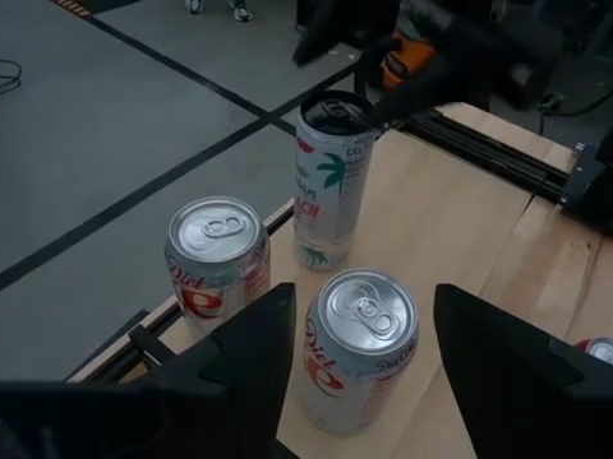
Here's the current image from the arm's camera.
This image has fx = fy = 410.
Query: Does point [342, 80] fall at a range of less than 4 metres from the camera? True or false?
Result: true
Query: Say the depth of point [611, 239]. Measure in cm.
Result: about 63.8 centimetres
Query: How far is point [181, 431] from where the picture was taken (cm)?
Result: about 4.3 centimetres
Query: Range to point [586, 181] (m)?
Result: about 0.678 metres
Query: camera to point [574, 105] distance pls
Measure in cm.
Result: about 264.5 centimetres
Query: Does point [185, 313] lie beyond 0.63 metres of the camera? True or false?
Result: false
